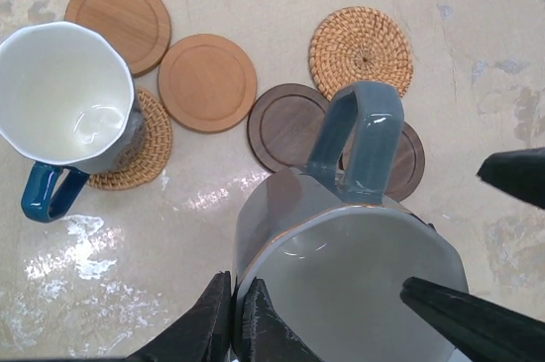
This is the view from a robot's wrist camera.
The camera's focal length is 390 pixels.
<question>How wide is the tan coaster at (208, 82) from the gripper's point of view? Give it in cm. Digits only.</question>
<answer>8.8</answer>
<question>Estimate how far the tan coaster at (208, 82) lies from the woven coaster at (358, 45) in the physical scene. Give it in cm. Digits only.</question>
<answer>15.3</answer>
